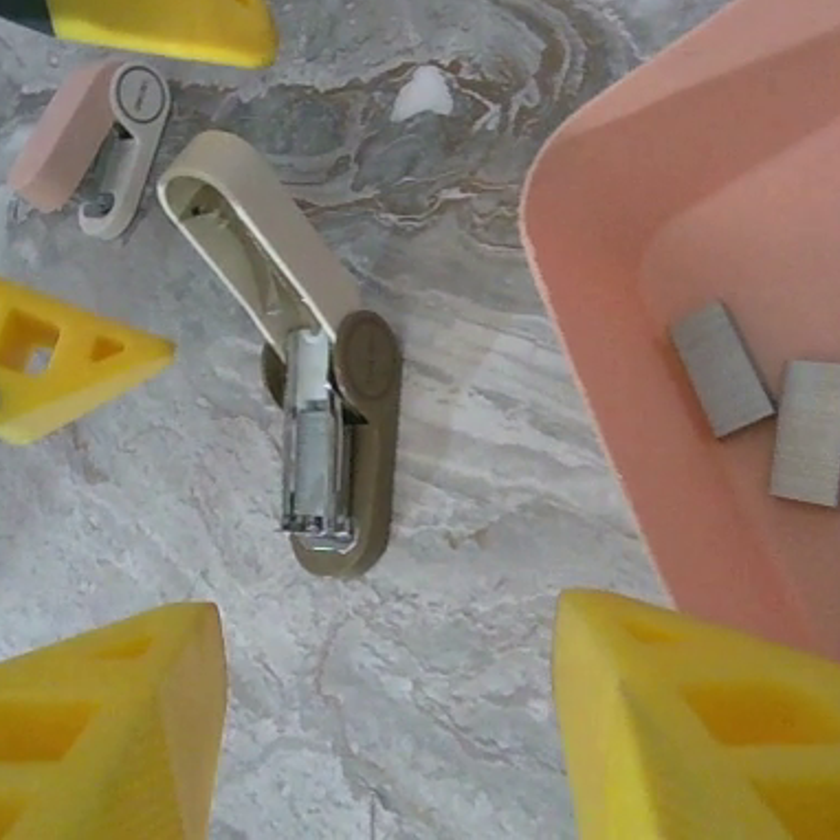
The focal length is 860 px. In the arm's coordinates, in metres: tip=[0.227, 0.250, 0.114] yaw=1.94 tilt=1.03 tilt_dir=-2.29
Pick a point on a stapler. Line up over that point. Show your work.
Stapler: at (333, 445)
Spot straight below the gripper: (698, 659)
Error right in the picture ≈ -0.075 m
Error up in the picture ≈ 0.052 m
Picture right, in the arm's axes = (cos(yaw), sin(yaw)) = (cos(1.94), sin(1.94)) = (-0.361, 0.933)
Picture up, in the arm's axes = (-sin(yaw), cos(yaw)) = (-0.933, -0.361)
Move = error right × picture right + error up × picture up = -0.075 × (-0.361, 0.933) + 0.052 × (-0.933, -0.361) = (-0.021, -0.089) m
Target = tip + move = (0.227, 0.250) + (-0.021, -0.089) = (0.206, 0.161) m
Length of the move = √((-0.021)² + (-0.089)²) = 0.091 m
Already lined up (within 0.02 m)? 0.091 ≥ 0.02, so no
